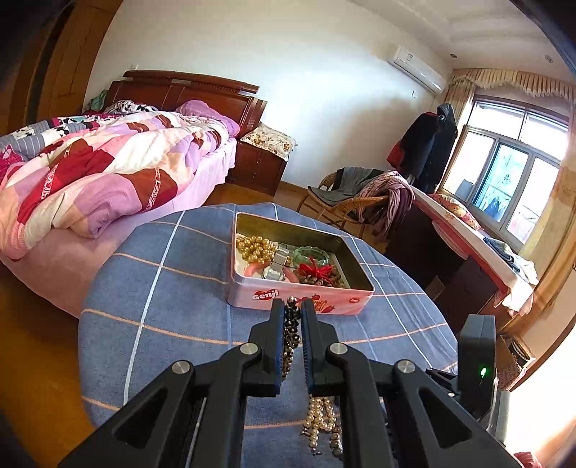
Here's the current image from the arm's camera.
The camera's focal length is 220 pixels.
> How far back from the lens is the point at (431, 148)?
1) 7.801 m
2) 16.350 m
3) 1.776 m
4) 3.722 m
3
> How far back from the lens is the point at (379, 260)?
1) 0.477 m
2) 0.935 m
1
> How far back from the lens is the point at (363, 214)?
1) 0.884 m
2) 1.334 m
2
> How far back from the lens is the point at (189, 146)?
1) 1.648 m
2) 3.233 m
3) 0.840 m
3
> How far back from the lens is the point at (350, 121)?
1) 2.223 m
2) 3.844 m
1
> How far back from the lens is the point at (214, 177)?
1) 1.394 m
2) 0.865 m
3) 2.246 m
1
